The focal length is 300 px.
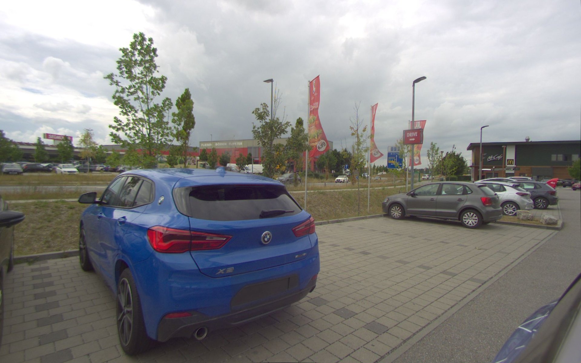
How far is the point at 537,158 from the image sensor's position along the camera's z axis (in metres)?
67.6

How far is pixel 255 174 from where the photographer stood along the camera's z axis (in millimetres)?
3113

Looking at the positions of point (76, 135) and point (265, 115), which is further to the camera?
point (76, 135)

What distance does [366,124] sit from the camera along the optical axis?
18.8 meters

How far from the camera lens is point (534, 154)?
6778 centimetres

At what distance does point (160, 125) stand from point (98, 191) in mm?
5826

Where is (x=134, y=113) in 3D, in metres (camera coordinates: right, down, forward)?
(-4.85, -1.97, 9.56)

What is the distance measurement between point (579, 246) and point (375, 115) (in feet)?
48.7

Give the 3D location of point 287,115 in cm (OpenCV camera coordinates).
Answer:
(2, -266, 1324)

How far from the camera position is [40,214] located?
10.4m

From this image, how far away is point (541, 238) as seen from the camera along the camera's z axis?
774 centimetres

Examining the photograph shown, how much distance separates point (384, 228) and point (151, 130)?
8.04 meters

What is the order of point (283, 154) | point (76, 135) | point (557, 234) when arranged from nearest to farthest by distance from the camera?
point (557, 234) < point (283, 154) < point (76, 135)

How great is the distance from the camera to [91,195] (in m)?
3.93

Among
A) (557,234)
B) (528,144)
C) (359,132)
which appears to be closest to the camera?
(557,234)

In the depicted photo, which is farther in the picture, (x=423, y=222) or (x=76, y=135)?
(x=76, y=135)

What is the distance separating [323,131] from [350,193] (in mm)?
9469

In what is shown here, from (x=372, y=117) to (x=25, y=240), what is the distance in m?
20.0

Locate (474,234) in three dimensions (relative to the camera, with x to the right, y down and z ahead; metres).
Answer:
(5.05, 1.47, 8.07)

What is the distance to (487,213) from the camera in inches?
361

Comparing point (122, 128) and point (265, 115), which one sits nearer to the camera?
point (122, 128)

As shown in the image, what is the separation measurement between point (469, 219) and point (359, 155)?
9.42m

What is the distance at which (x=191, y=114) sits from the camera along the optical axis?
19.8m
